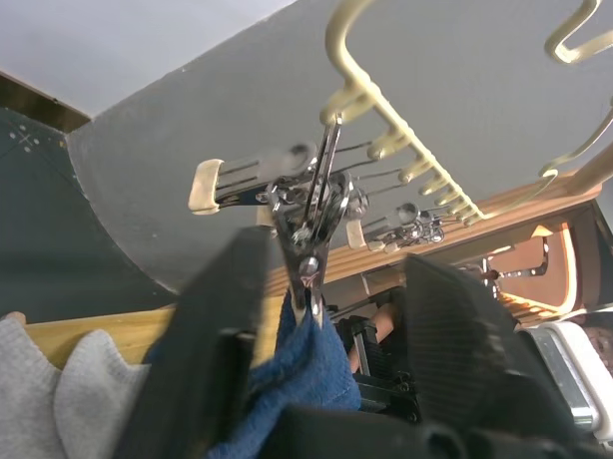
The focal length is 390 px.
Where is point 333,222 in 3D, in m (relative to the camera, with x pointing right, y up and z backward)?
(0.008, 0.002, -0.118)

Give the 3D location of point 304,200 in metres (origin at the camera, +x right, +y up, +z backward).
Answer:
(-0.001, 0.009, -0.122)

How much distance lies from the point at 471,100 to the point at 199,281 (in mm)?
730

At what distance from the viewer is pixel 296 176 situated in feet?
0.402

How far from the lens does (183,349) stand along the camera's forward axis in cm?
6.1

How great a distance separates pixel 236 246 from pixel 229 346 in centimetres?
2.7

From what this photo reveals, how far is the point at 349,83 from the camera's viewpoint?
0.143 m

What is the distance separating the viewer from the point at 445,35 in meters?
0.666

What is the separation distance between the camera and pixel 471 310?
0.246ft

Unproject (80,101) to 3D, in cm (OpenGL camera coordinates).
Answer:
(-56.3, 31.9, -96.5)

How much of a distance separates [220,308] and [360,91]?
0.341 feet

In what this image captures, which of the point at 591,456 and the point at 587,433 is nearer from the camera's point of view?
the point at 591,456

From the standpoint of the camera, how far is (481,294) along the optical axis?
80mm

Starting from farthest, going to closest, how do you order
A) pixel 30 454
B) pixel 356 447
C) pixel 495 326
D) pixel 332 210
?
pixel 30 454
pixel 332 210
pixel 495 326
pixel 356 447

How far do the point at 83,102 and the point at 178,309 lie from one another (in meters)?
1.103

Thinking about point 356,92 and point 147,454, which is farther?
point 356,92

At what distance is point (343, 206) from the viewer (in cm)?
11.8

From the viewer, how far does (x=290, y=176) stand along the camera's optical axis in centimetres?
12.3

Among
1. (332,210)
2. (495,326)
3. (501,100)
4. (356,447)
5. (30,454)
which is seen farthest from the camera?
(501,100)

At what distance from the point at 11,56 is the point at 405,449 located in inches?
40.39

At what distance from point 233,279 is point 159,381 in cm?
2.3

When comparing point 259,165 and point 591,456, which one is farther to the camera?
point 259,165

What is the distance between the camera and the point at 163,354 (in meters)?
0.061
